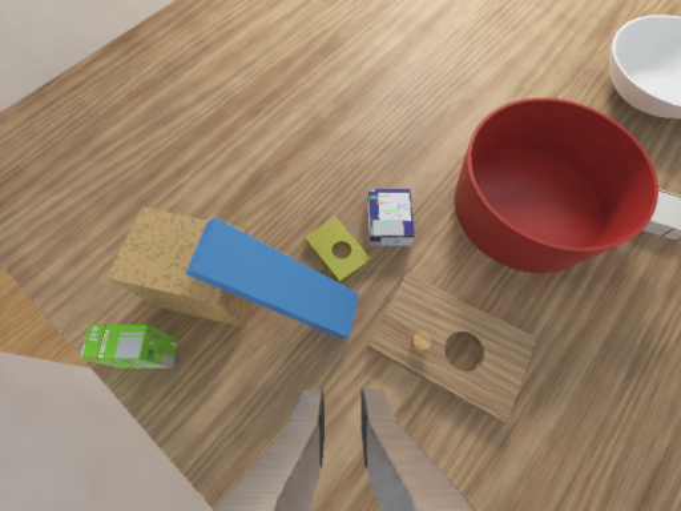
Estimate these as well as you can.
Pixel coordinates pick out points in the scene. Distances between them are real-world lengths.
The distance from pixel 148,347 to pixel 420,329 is 10.3in.
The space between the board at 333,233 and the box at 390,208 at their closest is 0.5in.
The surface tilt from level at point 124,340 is 0 deg.
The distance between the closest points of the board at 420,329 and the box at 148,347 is 8.0in.
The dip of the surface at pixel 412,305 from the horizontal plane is 0 deg.
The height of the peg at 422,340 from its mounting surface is 0.9in.
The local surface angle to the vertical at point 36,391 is 0 deg.
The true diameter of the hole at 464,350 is 1.6in.
